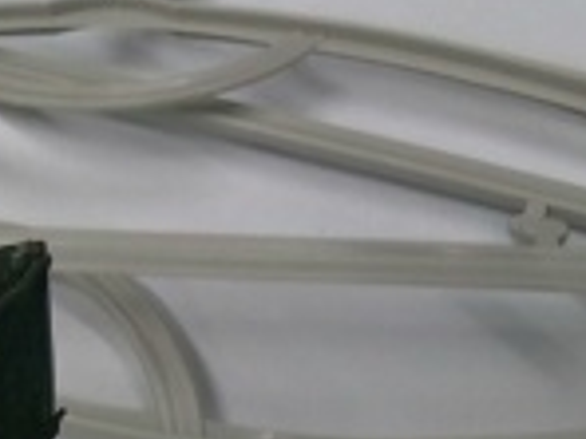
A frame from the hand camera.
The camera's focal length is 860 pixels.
Q1. closer one? the spot at pixel (231, 361) / the spot at pixel (152, 187)
Answer in JSON.
A1. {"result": "spot at pixel (231, 361)"}

Q2. Is the distance from the camera to the spot at pixel (374, 437) greater than the distance to the spot at pixel (93, 108)? Answer in JSON.
A2. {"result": false}

Q3. Work out how far the spot at pixel (374, 437) is from the spot at pixel (556, 353). In mm, please. Answer in JSON.
A3. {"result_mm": 46}

Q4. Judge whether the spot at pixel (556, 353) lies more than 100 mm away from the camera. Answer in JSON.
A4. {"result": true}

Q5. At what distance from the camera does the spot at pixel (429, 302) appear in mm? Answer in JSON.
A5. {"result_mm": 207}

